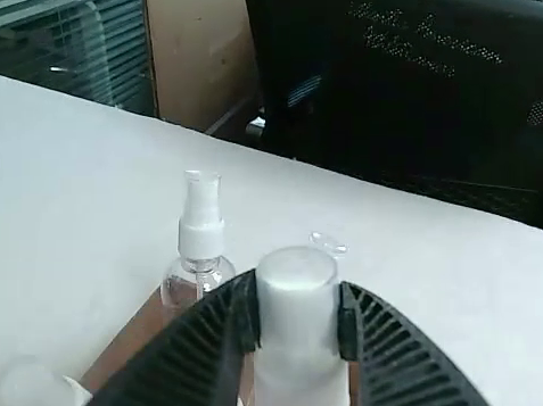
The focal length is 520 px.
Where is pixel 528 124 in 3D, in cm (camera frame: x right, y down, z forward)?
(26.1, -8.0, 51.0)

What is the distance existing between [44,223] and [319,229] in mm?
230

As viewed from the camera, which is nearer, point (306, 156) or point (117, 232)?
point (117, 232)

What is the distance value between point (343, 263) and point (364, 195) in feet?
0.316

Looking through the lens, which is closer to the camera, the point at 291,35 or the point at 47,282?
the point at 47,282

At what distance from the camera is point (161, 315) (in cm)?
32.6

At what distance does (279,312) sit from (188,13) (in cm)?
110.5

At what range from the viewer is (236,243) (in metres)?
0.432

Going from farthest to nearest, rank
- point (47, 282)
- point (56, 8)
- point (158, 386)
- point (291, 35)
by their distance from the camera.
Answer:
point (56, 8) → point (291, 35) → point (47, 282) → point (158, 386)

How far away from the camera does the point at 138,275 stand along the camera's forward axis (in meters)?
0.401

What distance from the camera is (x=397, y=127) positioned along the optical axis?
0.604 m

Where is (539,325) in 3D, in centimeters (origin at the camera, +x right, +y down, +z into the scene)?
(19.7, 9.1, 37.2)

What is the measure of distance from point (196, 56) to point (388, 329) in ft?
3.816

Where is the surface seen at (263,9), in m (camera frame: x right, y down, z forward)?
(-0.008, -0.208, 0.557)

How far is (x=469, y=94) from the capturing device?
0.514 metres

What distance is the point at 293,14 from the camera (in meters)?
0.539

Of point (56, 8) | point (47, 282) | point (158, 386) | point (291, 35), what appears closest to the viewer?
point (158, 386)

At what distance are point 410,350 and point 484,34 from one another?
1.344ft

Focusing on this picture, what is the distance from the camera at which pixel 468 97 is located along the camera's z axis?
1.691ft

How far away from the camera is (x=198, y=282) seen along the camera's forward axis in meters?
0.269

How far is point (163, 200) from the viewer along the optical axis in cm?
47.2

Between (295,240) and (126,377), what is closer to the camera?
(126,377)

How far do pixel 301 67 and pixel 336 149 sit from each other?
0.128m
